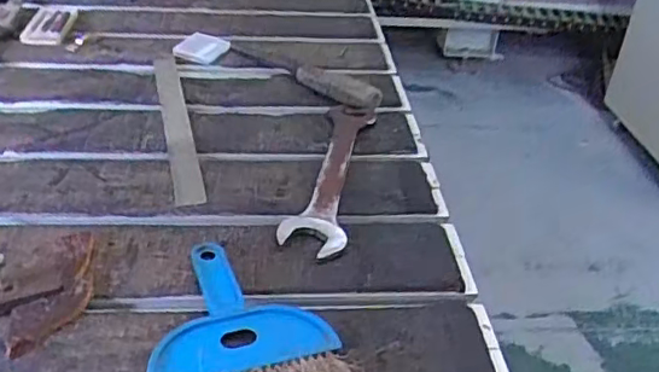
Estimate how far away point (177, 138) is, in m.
0.704
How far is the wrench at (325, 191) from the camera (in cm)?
63.7
